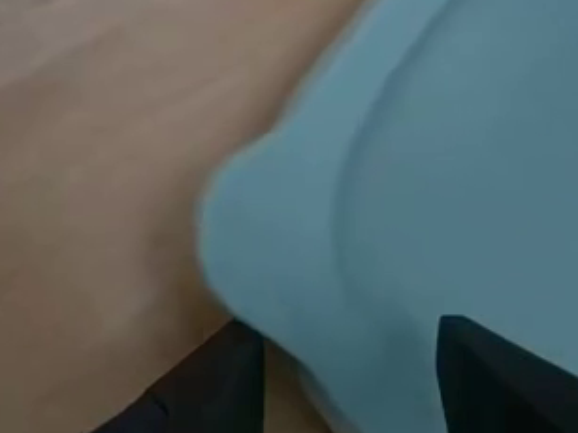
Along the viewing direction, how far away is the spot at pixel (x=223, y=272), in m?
It's 0.104 meters away.
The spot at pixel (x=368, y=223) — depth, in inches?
Close to 4.7 inches.
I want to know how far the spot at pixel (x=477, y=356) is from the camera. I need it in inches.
That's 3.4 inches.
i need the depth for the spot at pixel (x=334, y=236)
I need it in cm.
Somewhere near 11.5 centimeters.
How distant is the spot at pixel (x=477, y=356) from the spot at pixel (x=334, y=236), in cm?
They're about 3.8 centimeters apart.
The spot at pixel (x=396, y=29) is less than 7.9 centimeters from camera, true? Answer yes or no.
No
